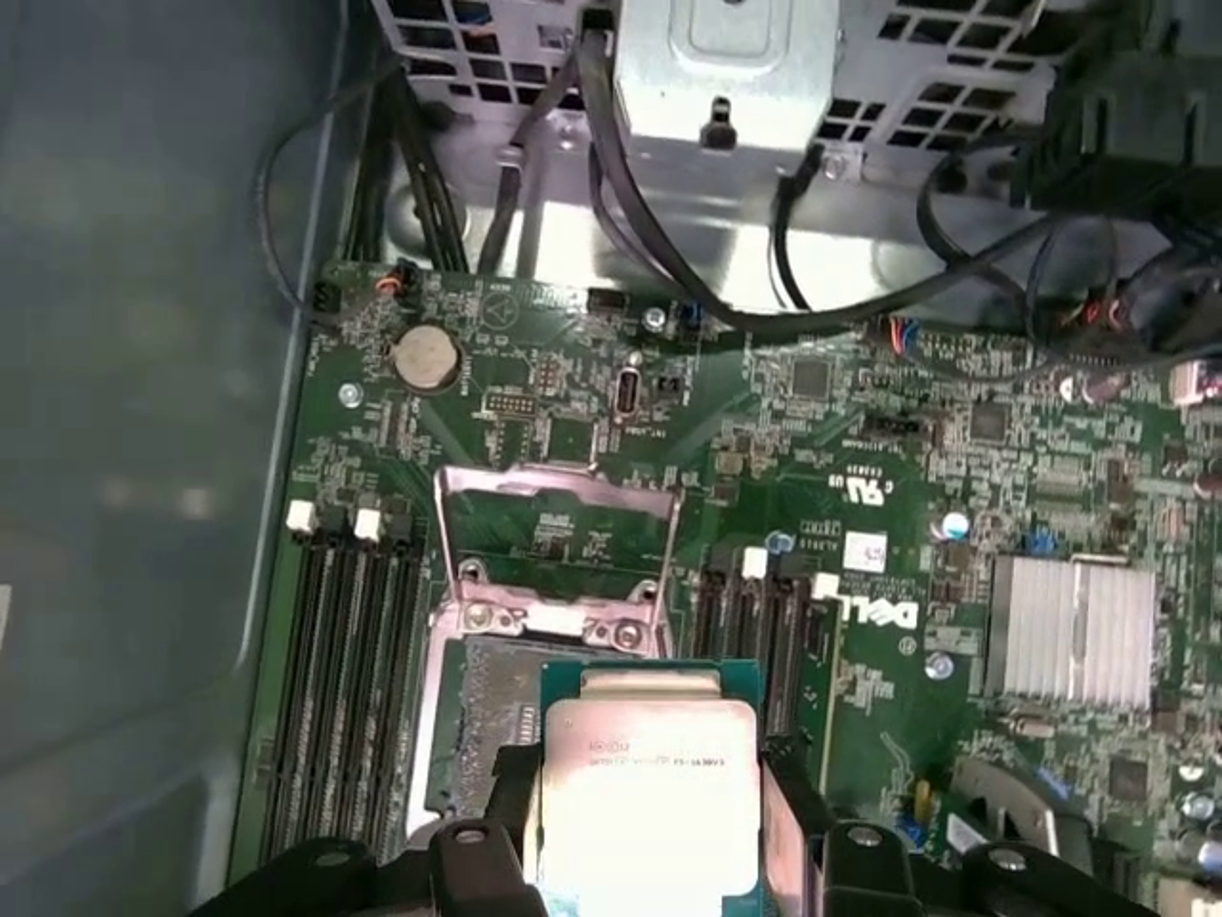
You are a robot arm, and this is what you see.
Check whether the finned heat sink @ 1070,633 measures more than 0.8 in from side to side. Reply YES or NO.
YES.
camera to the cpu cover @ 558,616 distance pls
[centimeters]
The camera is 22.9 cm from the cpu cover @ 558,616.
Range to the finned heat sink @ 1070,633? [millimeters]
It's roughly 225 mm from the lens.
